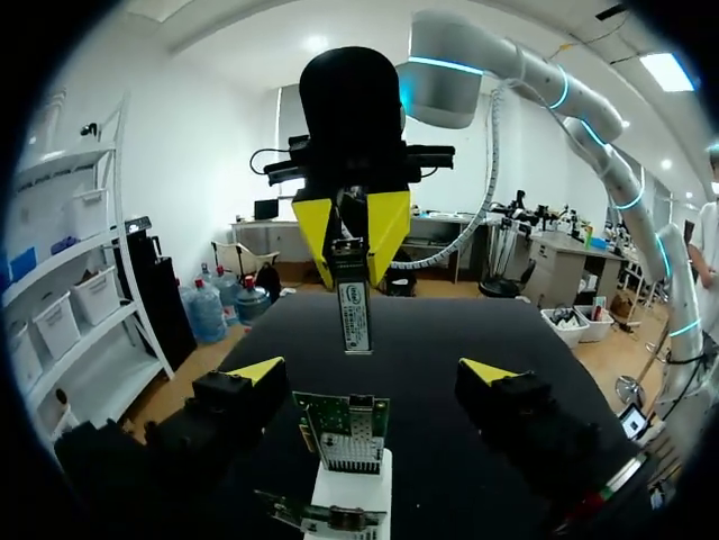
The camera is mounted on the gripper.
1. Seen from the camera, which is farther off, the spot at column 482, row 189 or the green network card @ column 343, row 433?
Looks like the spot at column 482, row 189.
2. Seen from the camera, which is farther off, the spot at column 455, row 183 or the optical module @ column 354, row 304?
Looks like the spot at column 455, row 183.
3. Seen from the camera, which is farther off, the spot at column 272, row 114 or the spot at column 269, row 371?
Looks like the spot at column 272, row 114.
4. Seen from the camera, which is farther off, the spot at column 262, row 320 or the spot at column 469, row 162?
Looks like the spot at column 469, row 162.
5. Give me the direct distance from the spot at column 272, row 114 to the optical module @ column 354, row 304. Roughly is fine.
Estimated: 3.5 metres.
